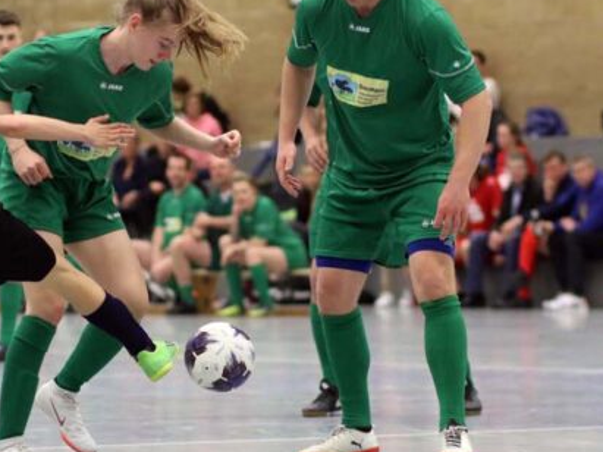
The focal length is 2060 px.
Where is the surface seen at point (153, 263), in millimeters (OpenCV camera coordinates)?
(-1487, 376, 20702)

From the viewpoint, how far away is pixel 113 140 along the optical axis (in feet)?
22.0

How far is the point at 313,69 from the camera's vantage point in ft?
25.6

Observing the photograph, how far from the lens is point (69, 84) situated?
7.22m

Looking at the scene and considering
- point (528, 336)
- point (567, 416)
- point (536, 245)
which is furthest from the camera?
point (536, 245)

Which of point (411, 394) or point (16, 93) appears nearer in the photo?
point (16, 93)

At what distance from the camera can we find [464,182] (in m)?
6.96

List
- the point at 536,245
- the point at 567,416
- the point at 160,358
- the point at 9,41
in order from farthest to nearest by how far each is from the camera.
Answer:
the point at 536,245, the point at 9,41, the point at 567,416, the point at 160,358

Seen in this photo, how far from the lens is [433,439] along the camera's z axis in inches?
311

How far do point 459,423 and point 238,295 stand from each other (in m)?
12.9

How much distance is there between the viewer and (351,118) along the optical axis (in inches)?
290

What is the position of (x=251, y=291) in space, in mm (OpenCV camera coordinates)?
(-497, 651, 20602)

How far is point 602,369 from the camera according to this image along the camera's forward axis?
11843mm

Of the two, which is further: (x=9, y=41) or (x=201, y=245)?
(x=201, y=245)

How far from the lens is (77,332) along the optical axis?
641 inches

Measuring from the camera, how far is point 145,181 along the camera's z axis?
73.9ft

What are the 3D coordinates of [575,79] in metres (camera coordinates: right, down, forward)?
(3.05, -1.63, 23.15)

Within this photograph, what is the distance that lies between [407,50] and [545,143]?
14.8 m

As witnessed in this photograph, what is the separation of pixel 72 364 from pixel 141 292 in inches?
13.9

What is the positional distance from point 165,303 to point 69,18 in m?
8.34

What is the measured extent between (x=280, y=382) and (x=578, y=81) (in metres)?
12.8

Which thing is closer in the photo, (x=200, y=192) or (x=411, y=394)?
(x=411, y=394)

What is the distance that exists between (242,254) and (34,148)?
1237cm
